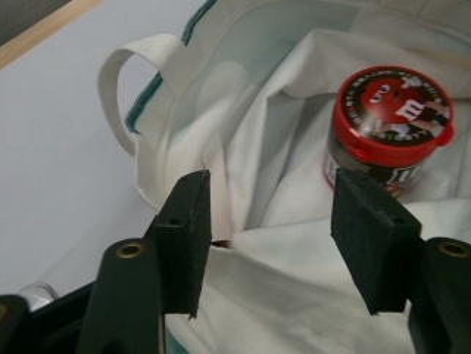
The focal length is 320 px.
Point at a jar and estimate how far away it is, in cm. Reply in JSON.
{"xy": [392, 108], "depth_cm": 17.9}
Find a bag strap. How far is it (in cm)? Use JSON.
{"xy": [156, 47], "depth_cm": 17.3}
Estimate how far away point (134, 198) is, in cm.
25.7
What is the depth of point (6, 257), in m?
0.24
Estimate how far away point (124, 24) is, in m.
0.38
